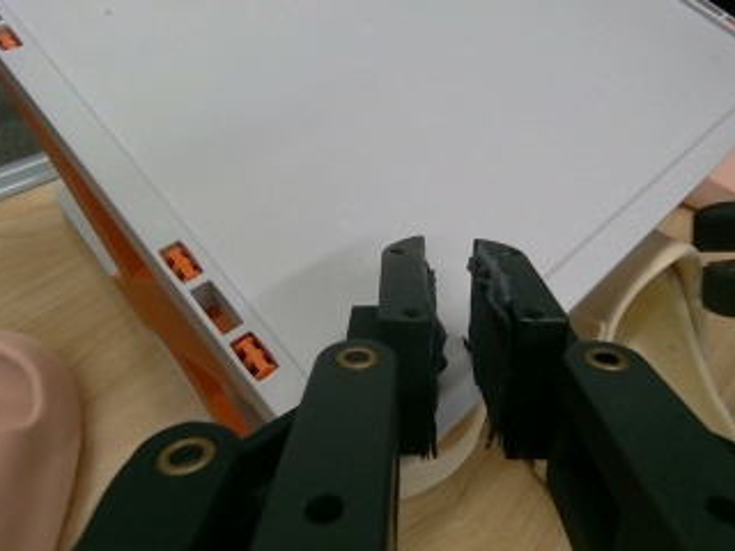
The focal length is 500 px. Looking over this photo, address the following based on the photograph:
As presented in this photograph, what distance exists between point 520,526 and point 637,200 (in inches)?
7.34

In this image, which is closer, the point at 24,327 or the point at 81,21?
the point at 81,21

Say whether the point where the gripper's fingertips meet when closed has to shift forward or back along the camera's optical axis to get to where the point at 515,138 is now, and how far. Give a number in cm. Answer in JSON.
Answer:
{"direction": "forward", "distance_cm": 3.5}

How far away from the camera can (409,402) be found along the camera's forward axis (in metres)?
0.078

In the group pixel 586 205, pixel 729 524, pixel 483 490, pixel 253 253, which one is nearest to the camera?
pixel 729 524

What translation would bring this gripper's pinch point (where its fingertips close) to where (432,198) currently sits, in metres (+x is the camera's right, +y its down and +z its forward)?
(-0.001, -0.021, 0.014)

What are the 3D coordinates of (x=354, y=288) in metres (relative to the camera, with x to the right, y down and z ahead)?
(-0.002, 0.003, 0.100)

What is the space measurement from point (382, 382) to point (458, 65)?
126 mm

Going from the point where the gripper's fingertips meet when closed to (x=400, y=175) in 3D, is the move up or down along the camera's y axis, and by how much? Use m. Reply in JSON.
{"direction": "up", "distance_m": 0.029}

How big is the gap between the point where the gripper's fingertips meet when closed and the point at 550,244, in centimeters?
2.7

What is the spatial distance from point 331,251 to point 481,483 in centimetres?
19.6

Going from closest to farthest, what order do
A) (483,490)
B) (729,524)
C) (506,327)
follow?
1. (729,524)
2. (506,327)
3. (483,490)

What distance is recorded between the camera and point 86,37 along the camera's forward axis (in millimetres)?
140

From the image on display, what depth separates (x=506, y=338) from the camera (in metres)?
0.077

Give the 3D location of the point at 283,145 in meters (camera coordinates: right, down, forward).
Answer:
(-0.022, -0.034, 0.131)

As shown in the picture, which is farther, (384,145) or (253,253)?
(384,145)

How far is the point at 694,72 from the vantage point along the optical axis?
0.178m

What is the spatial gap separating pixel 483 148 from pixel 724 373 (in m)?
0.281

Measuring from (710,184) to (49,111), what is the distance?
0.416 m

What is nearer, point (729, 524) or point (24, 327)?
point (729, 524)

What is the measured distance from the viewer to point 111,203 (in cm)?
11.4

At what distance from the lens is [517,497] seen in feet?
0.838

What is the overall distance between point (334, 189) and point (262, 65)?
0.048 m

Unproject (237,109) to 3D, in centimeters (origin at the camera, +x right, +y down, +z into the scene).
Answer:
(-3.4, -4.4, 13.5)

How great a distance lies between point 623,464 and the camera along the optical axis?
53mm

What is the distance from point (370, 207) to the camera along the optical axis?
12.3 cm

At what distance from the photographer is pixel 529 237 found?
0.114 metres
